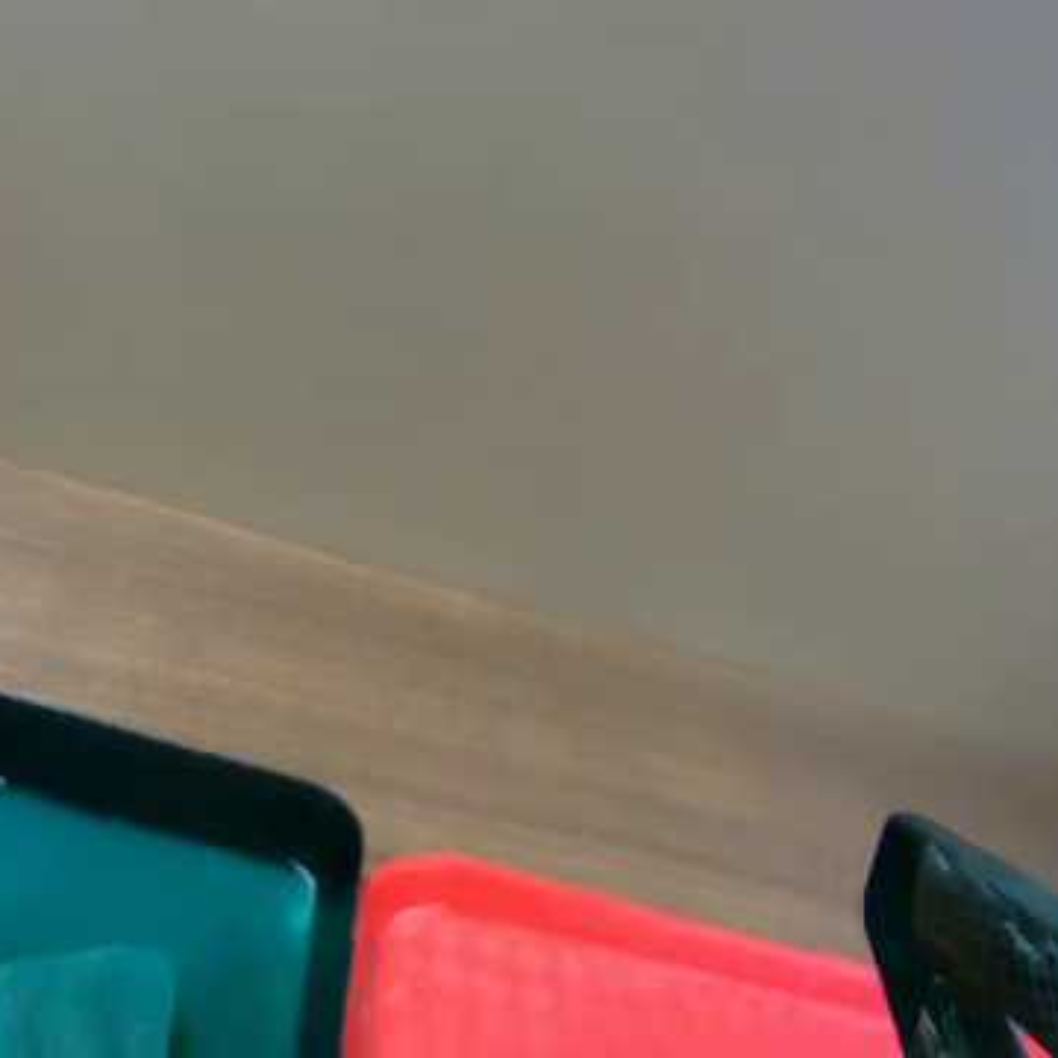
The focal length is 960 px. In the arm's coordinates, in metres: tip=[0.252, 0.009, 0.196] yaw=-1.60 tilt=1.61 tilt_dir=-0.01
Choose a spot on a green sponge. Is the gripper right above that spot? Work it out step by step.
Green sponge: pixel (77, 1003)
Spot straight below the gripper: below the picture
Error right in the picture ≈ -0.036 m
Error up in the picture ≈ 0.115 m
Picture right, in the arm's axes = (cos(yaw), sin(yaw)) = (cos(-1.60), sin(-1.60)) = (-0.029, -1.000)
Picture up, in the arm's axes = (-sin(yaw), cos(yaw)) = (1.000, -0.029)
Move = error right · picture right + error up · picture up = -0.036 · (-0.029, -1.000) + 0.115 · (1.000, -0.029) = (0.116, 0.033) m
Target = tip + move = (0.252, 0.009) + (0.116, 0.033) = (0.368, 0.042) m
Length of the move = √(0.116² + 0.033²) = 0.121 m
Lined up (within 0.02 m)? 0.121 ≥ 0.02, so no
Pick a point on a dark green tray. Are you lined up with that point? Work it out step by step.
Dark green tray: pixel (95, 836)
Spot straight below the gripper: below the picture
Error right in the picture ≈ -0.053 m
Error up in the picture ≈ 0.206 m
Picture right, in the arm's axes = (cos(yaw), sin(yaw)) = (cos(-1.60), sin(-1.60)) = (-0.029, -1.000)
Picture up, in the arm's axes = (-sin(yaw), cos(yaw)) = (1.000, -0.029)
Move = error right · picture right + error up · picture up = -0.053 · (-0.029, -1.000) + 0.206 · (1.000, -0.029) = (0.208, 0.047) m
Target = tip + move = (0.252, 0.009) + (0.208, 0.047) = (0.460, 0.056) m
Length of the move = √(0.208² + 0.047²) = 0.213 m
Lined up (within 0.02 m)? 0.213 ≥ 0.02, so no
